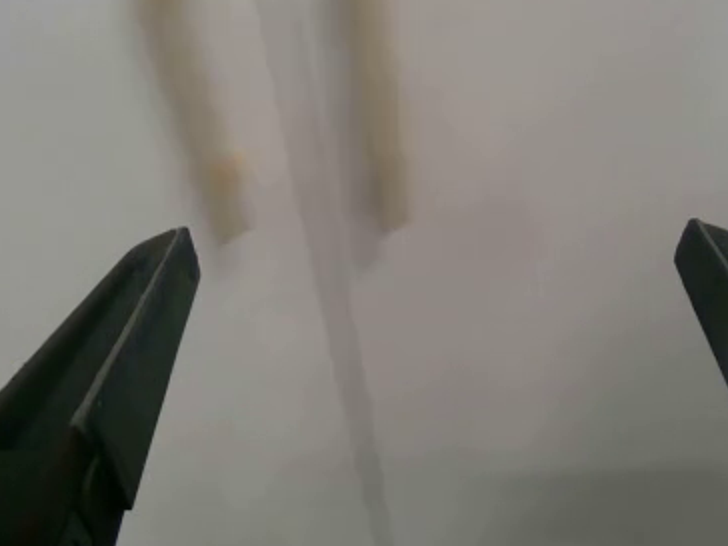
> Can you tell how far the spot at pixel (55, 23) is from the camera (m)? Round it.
0.28
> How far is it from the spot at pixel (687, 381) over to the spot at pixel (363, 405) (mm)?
215
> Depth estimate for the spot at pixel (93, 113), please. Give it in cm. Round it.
30
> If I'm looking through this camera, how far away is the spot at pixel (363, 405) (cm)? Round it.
44
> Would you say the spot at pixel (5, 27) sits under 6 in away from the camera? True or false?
false
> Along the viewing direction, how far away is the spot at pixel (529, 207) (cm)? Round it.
33
